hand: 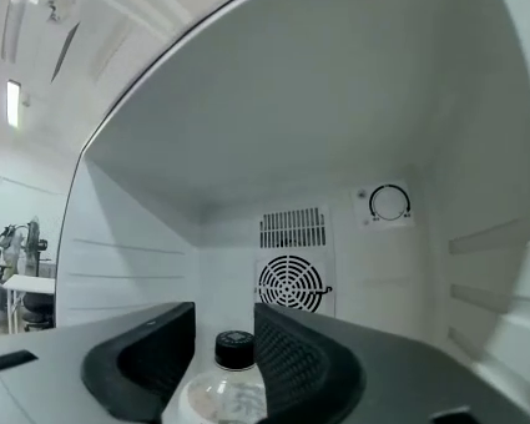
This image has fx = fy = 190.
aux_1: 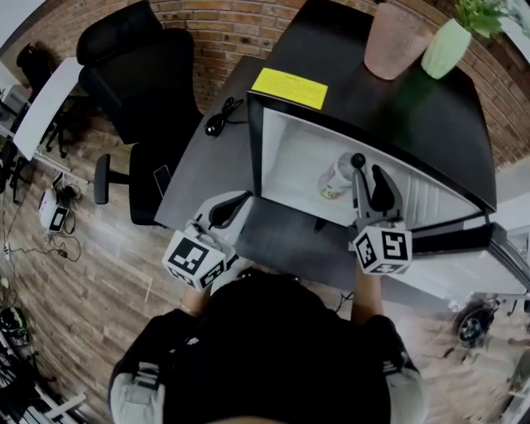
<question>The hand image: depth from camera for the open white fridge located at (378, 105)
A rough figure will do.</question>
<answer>118 millimetres</answer>
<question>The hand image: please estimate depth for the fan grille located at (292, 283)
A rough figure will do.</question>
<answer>224 millimetres</answer>
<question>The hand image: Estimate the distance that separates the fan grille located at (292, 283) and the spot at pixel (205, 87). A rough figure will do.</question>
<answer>218 millimetres</answer>
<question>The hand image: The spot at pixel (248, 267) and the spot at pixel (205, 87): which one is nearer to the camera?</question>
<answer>the spot at pixel (205, 87)</answer>
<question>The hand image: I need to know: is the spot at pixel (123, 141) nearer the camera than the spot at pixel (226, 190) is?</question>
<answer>yes</answer>
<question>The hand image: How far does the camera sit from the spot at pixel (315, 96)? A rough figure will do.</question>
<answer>117 millimetres</answer>
